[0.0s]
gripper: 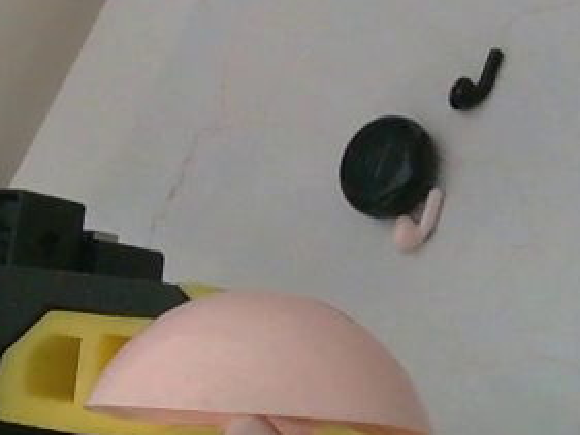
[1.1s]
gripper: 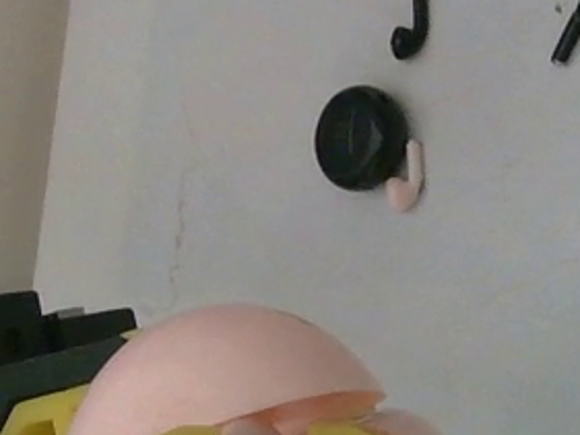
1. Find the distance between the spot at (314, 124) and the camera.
418 millimeters
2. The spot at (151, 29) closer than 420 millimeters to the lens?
nope
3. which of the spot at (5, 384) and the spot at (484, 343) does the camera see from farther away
the spot at (484, 343)
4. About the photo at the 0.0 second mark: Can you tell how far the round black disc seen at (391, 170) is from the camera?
369 millimeters
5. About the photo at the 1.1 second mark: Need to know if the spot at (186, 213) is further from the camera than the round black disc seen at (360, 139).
yep
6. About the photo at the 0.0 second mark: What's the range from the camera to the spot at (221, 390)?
99 millimeters
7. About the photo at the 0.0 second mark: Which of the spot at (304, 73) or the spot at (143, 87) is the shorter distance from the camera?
the spot at (304, 73)
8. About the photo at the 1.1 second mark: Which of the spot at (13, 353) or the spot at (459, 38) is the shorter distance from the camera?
the spot at (13, 353)
